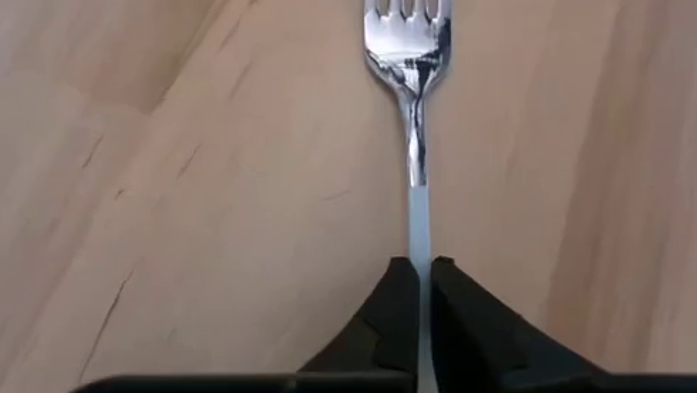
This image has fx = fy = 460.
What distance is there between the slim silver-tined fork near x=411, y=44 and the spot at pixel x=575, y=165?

0.051 meters

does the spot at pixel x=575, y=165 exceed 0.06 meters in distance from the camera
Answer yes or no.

yes

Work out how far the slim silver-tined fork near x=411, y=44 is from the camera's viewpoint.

0.113 meters

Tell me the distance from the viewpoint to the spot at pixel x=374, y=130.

0.111 meters

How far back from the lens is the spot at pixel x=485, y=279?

0.103 meters

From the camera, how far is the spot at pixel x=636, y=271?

0.105 meters

